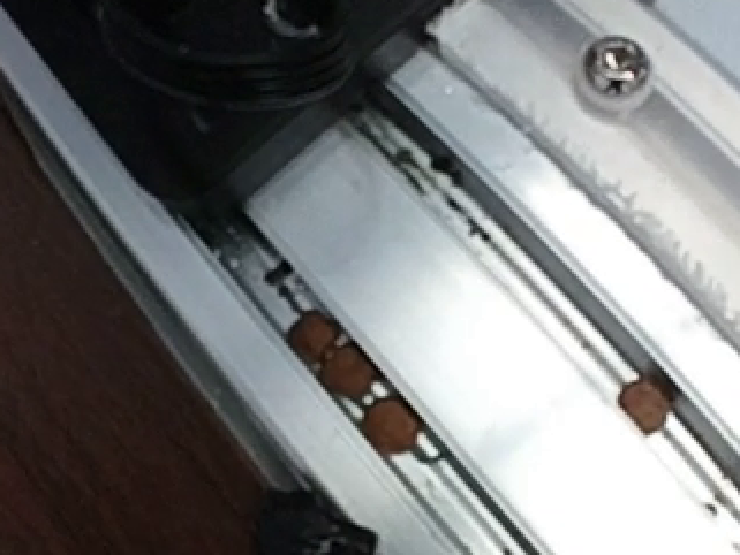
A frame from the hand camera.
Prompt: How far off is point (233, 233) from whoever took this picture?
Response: Approximately 122 millimeters.

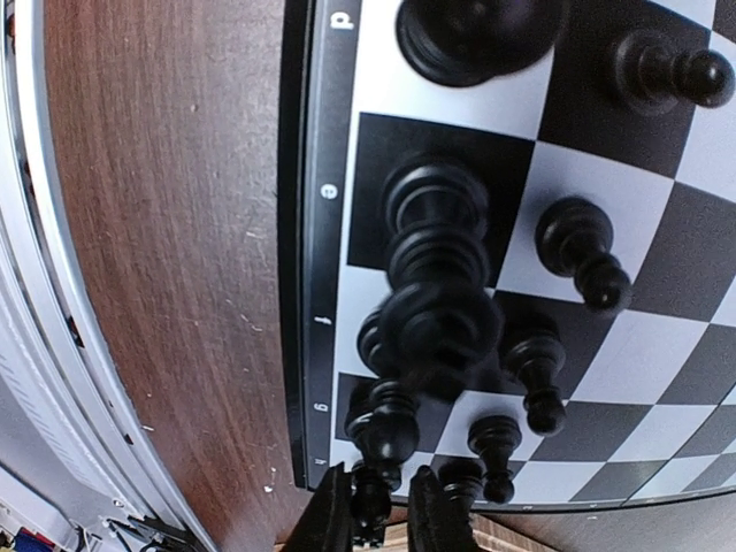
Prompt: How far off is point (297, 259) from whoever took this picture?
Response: Approximately 80 millimeters.

